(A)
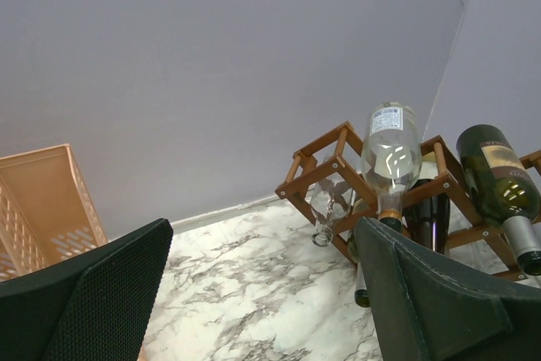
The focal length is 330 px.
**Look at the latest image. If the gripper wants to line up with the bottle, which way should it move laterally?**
right

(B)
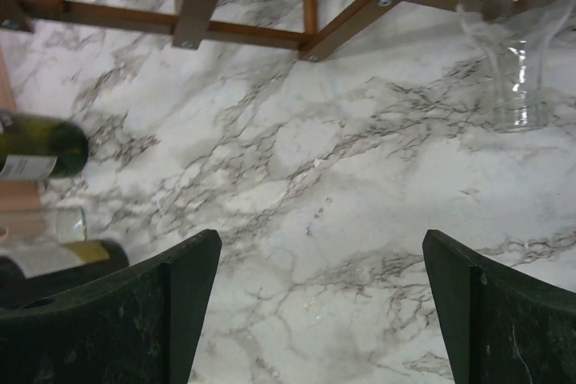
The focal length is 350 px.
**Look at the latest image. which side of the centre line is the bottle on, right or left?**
left

